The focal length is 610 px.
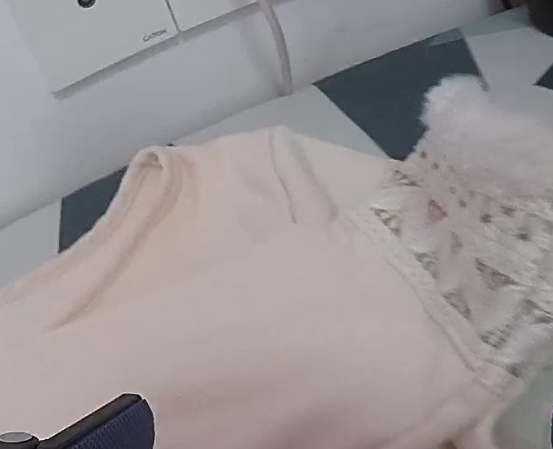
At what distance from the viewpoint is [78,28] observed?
0.335 meters

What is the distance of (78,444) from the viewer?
10.0cm

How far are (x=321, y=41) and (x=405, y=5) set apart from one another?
0.062 meters

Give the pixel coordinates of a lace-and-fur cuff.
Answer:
(500,222)

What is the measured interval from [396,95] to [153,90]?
0.482 feet

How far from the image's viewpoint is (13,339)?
11.24 inches

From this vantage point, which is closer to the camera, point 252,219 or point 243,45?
point 252,219

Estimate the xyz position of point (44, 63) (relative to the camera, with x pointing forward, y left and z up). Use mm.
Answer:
(340, 138, 95)

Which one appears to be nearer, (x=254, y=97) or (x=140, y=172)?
(x=140, y=172)

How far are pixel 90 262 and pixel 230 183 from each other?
0.084 metres

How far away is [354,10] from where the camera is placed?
38.1 cm

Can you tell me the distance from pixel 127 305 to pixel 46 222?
13.7 centimetres

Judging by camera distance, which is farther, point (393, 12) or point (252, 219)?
point (393, 12)

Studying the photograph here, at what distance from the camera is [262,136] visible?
31.8 centimetres

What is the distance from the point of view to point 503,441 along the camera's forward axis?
0.183 m

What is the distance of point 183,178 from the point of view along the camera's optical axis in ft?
1.082

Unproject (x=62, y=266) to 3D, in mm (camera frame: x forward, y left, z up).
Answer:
(318, 115, -21)

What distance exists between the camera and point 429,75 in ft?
1.179
